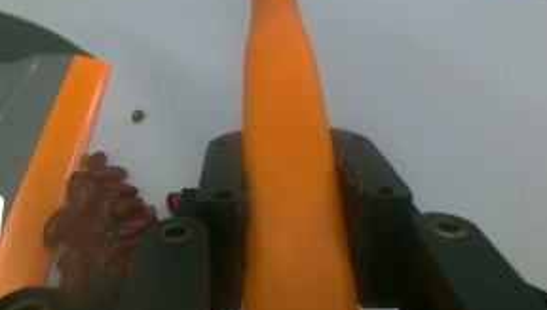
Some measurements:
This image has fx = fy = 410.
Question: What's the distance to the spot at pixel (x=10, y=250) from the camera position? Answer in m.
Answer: 0.135 metres.

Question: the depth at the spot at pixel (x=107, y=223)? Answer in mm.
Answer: It's roughly 142 millimetres from the lens.

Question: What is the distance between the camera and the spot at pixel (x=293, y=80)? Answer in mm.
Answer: About 121 millimetres from the camera.

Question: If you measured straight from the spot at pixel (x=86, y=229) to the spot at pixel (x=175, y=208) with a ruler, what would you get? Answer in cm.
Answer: 3.2 centimetres

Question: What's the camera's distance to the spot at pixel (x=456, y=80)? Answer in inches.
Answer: 9.0 inches, roughly.

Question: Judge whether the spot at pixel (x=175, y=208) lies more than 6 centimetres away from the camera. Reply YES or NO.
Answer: YES

